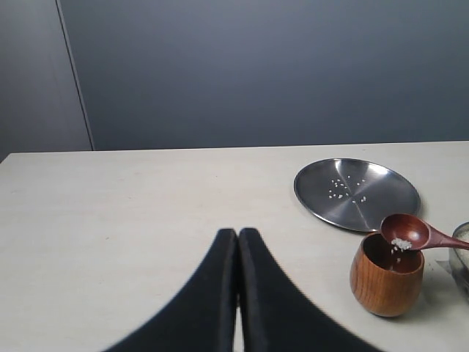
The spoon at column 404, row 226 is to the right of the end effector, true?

yes

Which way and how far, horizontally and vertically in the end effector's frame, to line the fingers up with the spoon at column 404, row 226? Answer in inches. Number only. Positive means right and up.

7.8, -5.9

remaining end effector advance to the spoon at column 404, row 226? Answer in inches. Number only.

10.6

